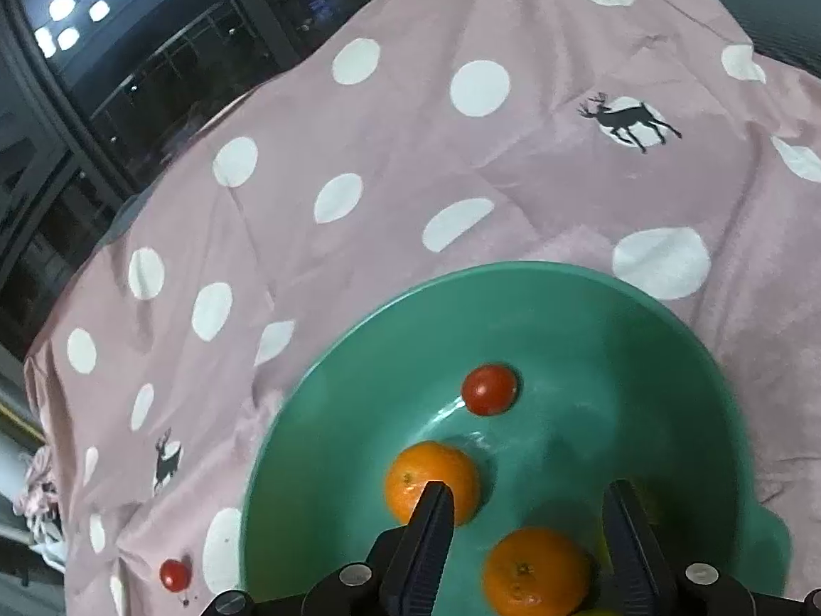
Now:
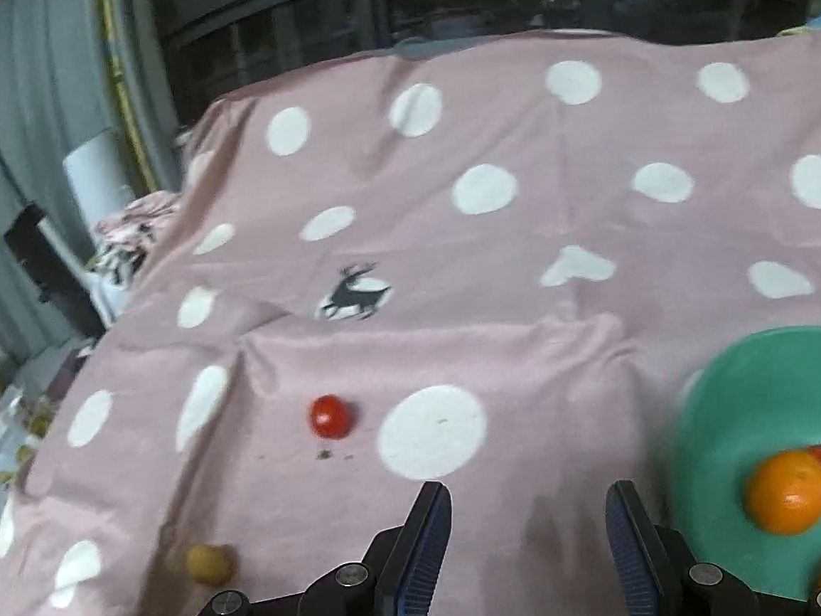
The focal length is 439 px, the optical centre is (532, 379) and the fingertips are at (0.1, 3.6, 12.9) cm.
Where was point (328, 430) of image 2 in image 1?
[176, 586]
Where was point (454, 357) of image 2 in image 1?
[213, 487]
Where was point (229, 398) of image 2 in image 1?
[128, 595]
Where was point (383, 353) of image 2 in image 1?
[179, 510]
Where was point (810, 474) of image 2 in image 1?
[414, 473]
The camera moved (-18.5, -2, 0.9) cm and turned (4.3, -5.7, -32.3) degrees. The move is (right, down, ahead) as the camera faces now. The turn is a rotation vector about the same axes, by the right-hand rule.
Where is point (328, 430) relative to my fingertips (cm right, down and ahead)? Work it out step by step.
In image 1: (176, 586)
Lens distortion: too large to triangulate
Estimated depth ≈ 24.5 cm
Right of the camera ≈ -12.4 cm
Down from the camera ≈ 3.1 cm
Offset = (right, down, depth) − fingertips = (-12.4, 3.1, 24.5) − (0.1, 3.6, 12.9) = (-12.5, -0.5, 11.6) cm
Would closing now pinch that exact spot? no
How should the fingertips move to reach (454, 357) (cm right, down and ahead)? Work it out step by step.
In image 1: (213, 487)
Lens distortion: too large to triangulate
Estimated depth ≈ 28.1 cm
Right of the camera = (x − centre x) × depth / focal length = (454 − 532) × 28.1 / 439 = -5.0 cm
Down from the camera = (y − centre y) × depth / focal length = (357 − 379) × 28.1 / 439 = -1.4 cm
Offset = (right, down, depth) − fingertips = (-5.0, -1.4, 28.1) − (0.1, 3.6, 12.9) = (-5.1, -5.0, 15.2) cm
Would closing now pinch that exact spot? no
